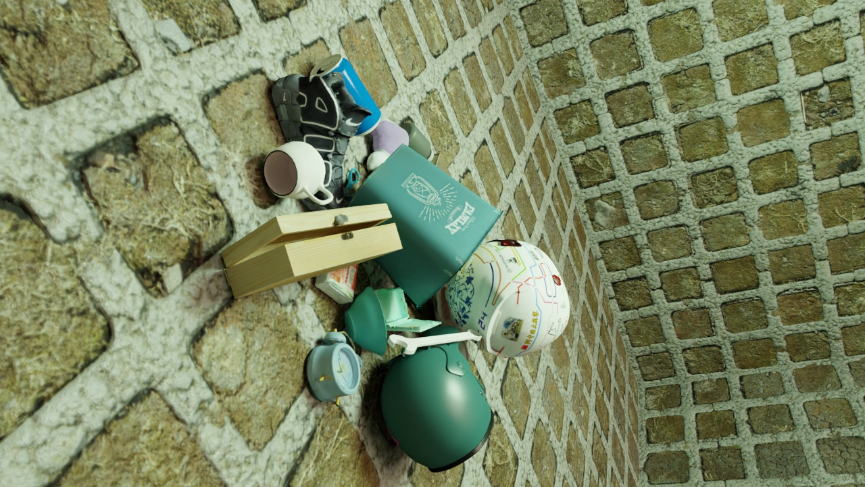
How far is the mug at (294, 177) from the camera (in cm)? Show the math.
Opposite edges: (263, 173), (326, 173)
Actual size parallel to the image plane ≈ 9.9 cm
Size in pixels = 326 - 263 = 63 px
Focal length ≈ 620 px
Depth = focal length * actual size / size in pixels = 620 * 9.9 / 63 = 97.4 cm
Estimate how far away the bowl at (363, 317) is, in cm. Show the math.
Opposite edges: (368, 286), (379, 355)
Actual size parallel to the image plane ≈ 11.8 cm
Size in pixels = sqrt((379 - 368)^2 + (355 - 286)^2) = 70 px
Depth = focal length * actual size / size in pixels = 620 * 11.8 / 70 = 104.5 cm
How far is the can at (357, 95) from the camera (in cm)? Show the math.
Opposite edges: (321, 61), (373, 129)
Actual size parallel to the image plane ≈ 16.5 cm
Size in pixels = sqrt((373 - 321)^2 + (129 - 61)^2) = 86 px
Depth = focal length * actual size / size in pixels = 620 * 16.5 / 86 = 119.0 cm
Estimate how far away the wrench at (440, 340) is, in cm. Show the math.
Opposite edges: (388, 344), (480, 340)
Actual size parallel to the image plane ≈ 16.5 cm
Size in pixels = sqrt((480 - 388)^2 + (344 - 340)^2) = 92 px
Depth = focal length * actual size / size in pixels = 620 * 16.5 / 92 = 111.2 cm
